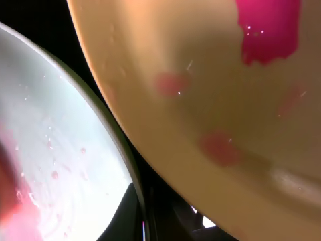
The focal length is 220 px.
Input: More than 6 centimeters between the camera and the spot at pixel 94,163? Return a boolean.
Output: True
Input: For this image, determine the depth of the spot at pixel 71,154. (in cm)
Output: 10.4 centimeters
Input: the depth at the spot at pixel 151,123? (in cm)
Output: 8.6 centimeters
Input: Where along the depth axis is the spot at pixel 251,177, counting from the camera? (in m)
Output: 0.083 meters
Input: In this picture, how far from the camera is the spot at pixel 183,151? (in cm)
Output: 8.5 centimeters
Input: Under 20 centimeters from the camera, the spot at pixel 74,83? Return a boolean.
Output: True
